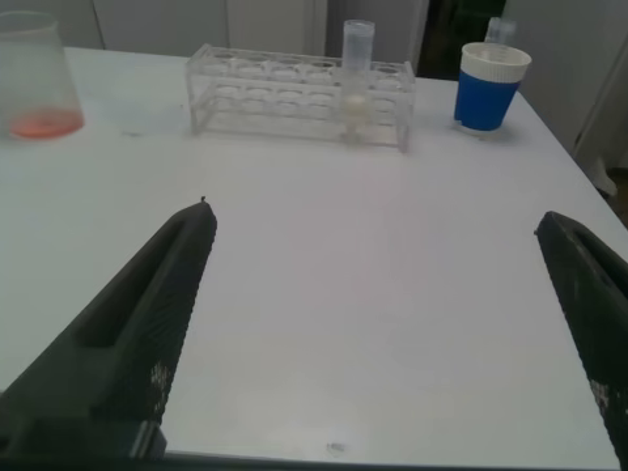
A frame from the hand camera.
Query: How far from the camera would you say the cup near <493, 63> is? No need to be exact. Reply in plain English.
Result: The distance from the camera to the cup near <493, 63> is 45 centimeters.
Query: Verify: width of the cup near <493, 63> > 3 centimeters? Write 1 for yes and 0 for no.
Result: 1
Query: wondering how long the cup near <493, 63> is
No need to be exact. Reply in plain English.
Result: The maximum extent of the cup near <493, 63> is roughly 10 centimeters.
